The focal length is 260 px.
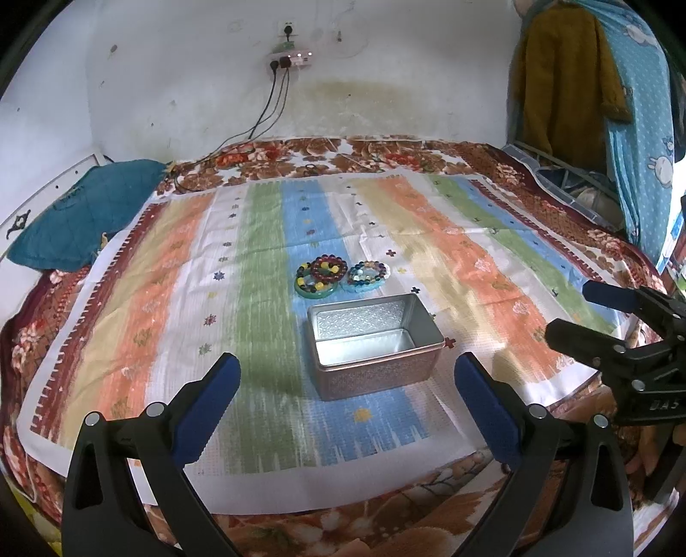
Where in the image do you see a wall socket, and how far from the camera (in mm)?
(287, 59), 690 mm

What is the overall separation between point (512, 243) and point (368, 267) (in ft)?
1.35

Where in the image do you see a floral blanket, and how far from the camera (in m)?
(386, 150), 0.971 m

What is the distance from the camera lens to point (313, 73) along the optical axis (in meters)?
0.80

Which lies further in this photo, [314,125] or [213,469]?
[314,125]

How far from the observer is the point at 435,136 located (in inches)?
42.54

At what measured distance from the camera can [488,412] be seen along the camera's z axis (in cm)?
7.5

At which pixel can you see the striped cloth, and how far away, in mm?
(171,300), 379 mm

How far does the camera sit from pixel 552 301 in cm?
41.0

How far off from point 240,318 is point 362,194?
50.9 centimetres

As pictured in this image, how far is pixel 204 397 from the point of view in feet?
0.25

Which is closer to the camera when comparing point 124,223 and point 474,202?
point 124,223

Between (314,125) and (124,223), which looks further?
(314,125)

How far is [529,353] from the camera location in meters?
0.32

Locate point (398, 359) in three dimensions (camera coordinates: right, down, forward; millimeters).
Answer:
(52, 79, 260)

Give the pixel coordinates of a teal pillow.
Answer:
[81, 218]

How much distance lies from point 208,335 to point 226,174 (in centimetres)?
72.3

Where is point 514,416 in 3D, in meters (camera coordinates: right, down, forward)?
(0.052, 0.042, 0.063)

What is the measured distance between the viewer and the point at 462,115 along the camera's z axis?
101.8 cm

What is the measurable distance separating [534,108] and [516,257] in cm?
94.9

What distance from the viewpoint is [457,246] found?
0.54 metres
